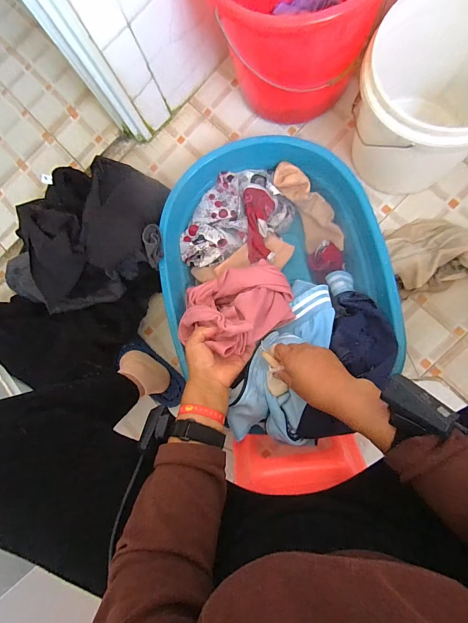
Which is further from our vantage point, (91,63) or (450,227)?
(450,227)

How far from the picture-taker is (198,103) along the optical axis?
2.569 ft

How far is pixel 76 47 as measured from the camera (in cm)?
54.5

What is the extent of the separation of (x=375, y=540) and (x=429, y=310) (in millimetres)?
482

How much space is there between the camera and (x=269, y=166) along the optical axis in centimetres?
64.7

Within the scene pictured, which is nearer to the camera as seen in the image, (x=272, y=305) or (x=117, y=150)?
(x=272, y=305)

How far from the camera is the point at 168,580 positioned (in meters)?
0.271

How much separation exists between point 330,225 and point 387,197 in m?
0.169

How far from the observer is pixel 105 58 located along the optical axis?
57.6cm

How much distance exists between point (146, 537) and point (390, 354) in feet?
1.471

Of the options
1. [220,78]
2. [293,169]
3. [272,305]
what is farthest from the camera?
[220,78]

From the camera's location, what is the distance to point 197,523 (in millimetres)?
326

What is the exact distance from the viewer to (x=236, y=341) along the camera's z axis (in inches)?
19.03

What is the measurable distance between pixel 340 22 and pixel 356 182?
9.36 inches

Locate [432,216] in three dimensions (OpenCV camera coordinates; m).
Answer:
(0.438, -0.210, 0.677)

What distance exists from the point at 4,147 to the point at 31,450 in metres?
0.830

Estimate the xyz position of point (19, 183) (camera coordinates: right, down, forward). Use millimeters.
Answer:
(-558, -333, 800)

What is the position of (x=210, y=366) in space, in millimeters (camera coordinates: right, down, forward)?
(-35, 80, 447)

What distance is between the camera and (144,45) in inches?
23.90

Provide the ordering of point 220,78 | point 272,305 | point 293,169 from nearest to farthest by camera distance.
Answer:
point 272,305
point 293,169
point 220,78

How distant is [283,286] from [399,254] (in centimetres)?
25.6

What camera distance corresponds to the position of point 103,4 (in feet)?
1.689

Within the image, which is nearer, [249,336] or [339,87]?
[249,336]
